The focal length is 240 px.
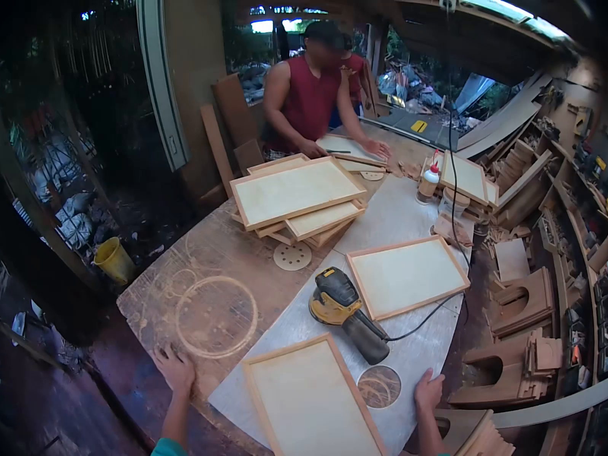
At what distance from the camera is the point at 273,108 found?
1051mm

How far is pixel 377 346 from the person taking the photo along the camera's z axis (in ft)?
1.585

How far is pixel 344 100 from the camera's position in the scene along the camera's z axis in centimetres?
112.7

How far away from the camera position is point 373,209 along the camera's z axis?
910mm

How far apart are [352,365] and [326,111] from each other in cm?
120.4

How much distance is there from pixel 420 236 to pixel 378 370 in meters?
0.524

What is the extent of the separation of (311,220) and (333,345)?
352mm

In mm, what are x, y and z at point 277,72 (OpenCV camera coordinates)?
(-130, -769, 963)

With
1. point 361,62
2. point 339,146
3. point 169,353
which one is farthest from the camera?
point 361,62

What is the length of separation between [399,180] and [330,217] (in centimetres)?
55.8

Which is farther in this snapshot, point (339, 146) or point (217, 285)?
point (339, 146)

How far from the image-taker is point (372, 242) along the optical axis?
2.569 feet

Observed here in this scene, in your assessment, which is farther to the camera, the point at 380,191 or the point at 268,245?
the point at 380,191

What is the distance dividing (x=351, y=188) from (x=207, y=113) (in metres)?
1.419

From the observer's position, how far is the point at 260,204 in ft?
2.220

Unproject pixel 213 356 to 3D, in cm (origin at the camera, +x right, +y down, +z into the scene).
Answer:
(-24.3, 33.7, 52.0)

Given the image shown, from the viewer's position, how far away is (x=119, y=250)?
1402 mm

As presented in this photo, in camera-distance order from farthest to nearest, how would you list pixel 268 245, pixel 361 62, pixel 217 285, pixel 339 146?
pixel 361 62 > pixel 339 146 > pixel 268 245 > pixel 217 285

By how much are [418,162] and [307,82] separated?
742 mm

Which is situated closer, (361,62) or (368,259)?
(368,259)

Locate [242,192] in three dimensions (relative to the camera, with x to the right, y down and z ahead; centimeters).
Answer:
(-19.5, -11.2, 72.0)

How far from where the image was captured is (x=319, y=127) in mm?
1205

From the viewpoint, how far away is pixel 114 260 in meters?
1.426
